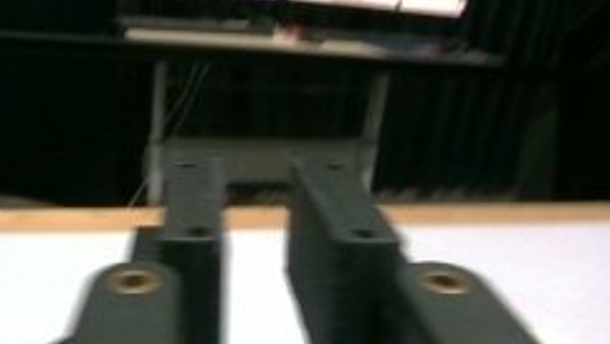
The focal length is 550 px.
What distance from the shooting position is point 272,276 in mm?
405

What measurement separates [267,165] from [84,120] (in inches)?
28.21

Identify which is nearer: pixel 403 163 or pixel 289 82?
pixel 289 82

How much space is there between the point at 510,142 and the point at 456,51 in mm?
1137

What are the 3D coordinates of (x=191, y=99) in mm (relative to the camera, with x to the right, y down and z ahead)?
(-449, -282, 2145)

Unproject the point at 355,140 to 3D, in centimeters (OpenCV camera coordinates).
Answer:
(18.4, -11.7, 219.1)

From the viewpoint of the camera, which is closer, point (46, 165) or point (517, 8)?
point (46, 165)

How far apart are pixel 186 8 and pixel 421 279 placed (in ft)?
6.078

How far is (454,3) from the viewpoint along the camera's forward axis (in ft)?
6.703

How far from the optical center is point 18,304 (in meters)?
0.315

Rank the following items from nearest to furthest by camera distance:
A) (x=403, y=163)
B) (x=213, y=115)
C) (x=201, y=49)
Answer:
(x=201, y=49), (x=213, y=115), (x=403, y=163)

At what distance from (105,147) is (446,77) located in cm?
128.0

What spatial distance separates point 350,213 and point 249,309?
27.7cm

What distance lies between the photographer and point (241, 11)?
1.841m

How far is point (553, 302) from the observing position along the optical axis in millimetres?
433

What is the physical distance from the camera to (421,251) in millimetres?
491

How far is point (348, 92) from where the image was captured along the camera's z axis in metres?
2.339

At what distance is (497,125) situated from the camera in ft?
8.774

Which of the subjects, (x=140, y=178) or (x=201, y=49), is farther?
(x=140, y=178)

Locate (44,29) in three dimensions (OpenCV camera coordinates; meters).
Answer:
(-0.936, -0.519, 1.905)

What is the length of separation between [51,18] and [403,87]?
1531 millimetres

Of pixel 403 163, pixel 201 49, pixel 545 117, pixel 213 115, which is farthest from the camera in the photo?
pixel 403 163

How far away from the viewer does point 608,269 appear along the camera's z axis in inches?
20.12
